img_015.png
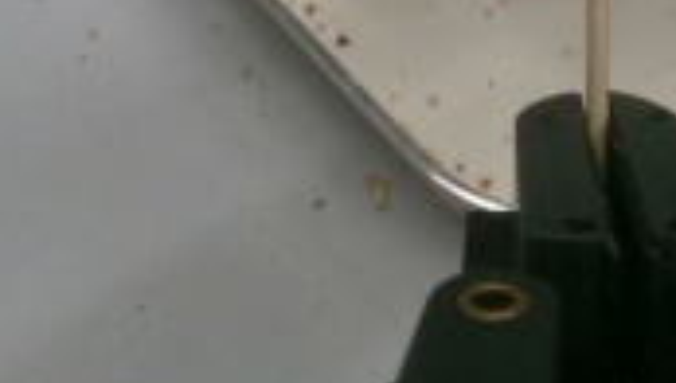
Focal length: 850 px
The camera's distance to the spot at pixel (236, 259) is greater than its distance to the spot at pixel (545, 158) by 0.06 m.
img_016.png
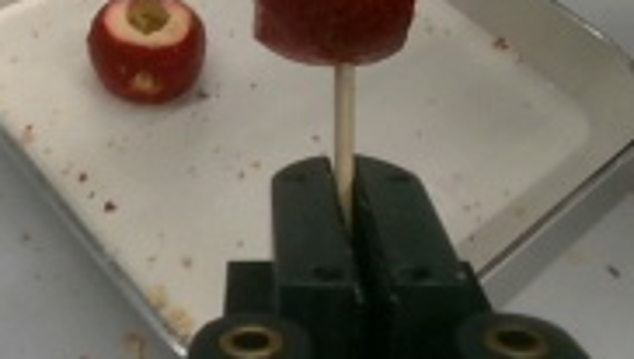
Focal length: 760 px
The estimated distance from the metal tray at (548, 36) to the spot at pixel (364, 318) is 0.17 m.
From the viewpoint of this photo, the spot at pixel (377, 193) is 0.09 m away.
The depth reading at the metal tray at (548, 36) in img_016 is 0.22 m.
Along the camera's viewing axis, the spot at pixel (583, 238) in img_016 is 0.20 m out.
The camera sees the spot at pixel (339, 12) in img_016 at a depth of 0.08 m.
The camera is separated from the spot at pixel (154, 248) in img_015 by 0.15 m.
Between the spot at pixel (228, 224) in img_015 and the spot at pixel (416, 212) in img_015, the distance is 0.03 m.
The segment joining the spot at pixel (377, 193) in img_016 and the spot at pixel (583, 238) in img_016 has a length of 0.12 m.
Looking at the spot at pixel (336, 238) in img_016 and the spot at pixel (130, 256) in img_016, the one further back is the spot at pixel (130, 256) in img_016.
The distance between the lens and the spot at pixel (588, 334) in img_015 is 0.08 m.
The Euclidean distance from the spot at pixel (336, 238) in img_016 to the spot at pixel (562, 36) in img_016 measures 0.16 m.
